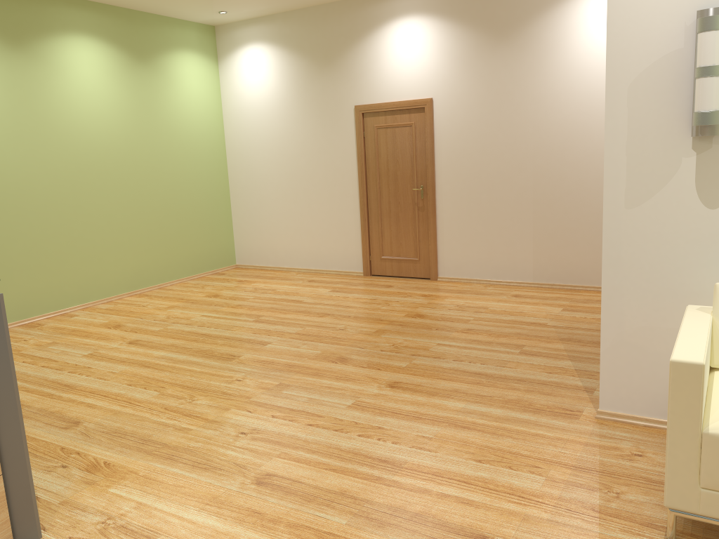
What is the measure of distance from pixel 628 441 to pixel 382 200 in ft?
16.0

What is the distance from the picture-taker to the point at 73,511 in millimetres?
2860

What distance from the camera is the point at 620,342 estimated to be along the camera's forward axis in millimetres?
3398

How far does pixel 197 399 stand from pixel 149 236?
13.5ft

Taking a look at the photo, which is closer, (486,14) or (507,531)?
(507,531)

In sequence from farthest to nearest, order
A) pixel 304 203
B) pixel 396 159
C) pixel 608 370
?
1. pixel 304 203
2. pixel 396 159
3. pixel 608 370

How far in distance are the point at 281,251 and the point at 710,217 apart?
6.20 meters

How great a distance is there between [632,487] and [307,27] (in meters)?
6.61

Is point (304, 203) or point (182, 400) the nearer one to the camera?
point (182, 400)

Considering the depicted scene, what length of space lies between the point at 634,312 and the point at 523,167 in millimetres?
3614

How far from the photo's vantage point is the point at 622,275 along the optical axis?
10.9 ft

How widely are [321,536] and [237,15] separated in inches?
276

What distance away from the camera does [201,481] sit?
3061mm

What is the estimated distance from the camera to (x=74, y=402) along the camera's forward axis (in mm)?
4188

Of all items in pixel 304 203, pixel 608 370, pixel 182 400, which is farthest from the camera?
pixel 304 203

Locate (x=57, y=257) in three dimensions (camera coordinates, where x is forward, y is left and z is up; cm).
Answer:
(667, 324, 13)

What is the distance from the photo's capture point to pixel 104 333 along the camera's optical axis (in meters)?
5.88

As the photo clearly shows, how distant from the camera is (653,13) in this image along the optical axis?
119 inches

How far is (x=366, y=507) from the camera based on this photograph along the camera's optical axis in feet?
9.08

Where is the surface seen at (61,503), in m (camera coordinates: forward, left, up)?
(2.93, 1.40, -1.10)

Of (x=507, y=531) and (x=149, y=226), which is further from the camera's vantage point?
(x=149, y=226)

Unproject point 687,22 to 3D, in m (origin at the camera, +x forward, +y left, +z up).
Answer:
(2.97, -1.56, 1.18)

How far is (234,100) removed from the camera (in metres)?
8.54
